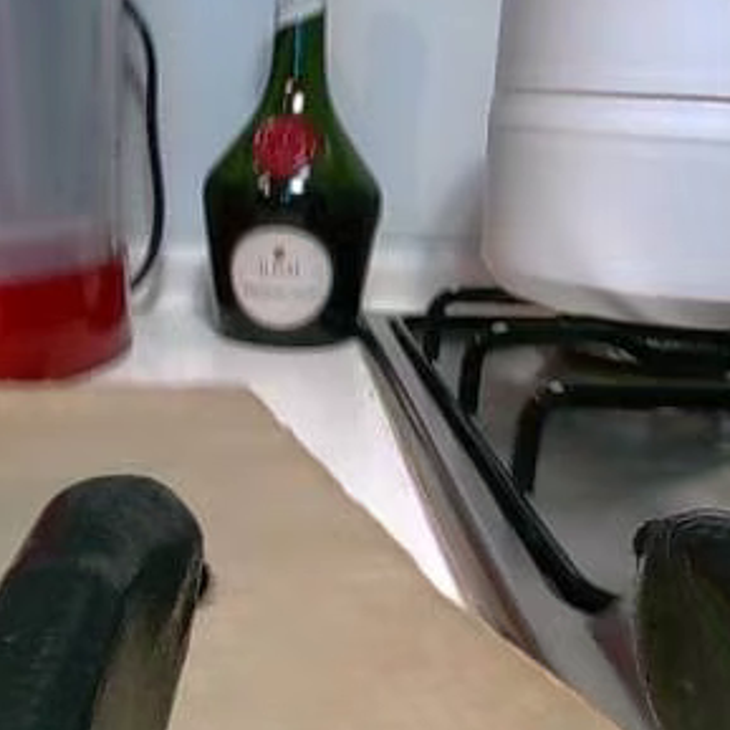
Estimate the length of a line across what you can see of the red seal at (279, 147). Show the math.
Real size ~ 3.6 cm
Endpoints: (253, 147), (319, 147)
Size in pixels = 319 - 253 = 66 px
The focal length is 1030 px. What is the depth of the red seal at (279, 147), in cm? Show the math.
Distance = focal length * real size / size in pixels = 1030 * 3.6 / 66 = 56.2 cm
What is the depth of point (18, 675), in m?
0.064
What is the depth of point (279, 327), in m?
0.576
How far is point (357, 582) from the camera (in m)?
0.293
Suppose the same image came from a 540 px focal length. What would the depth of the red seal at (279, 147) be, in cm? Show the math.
Distance = focal length * real size / size in pixels = 540 * 3.6 / 66 = 29.5 cm
